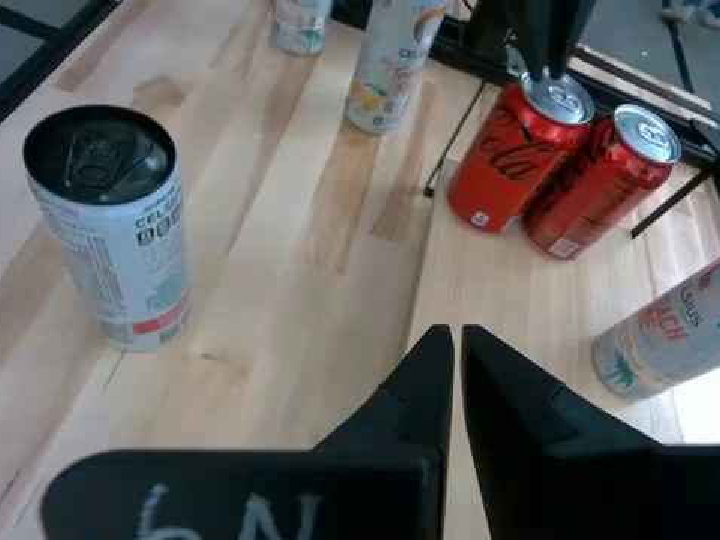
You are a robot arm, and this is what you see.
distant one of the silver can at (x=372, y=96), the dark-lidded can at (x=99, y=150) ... the silver can
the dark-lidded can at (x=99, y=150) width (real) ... 5 centimeters
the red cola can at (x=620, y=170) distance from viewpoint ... 33 centimeters
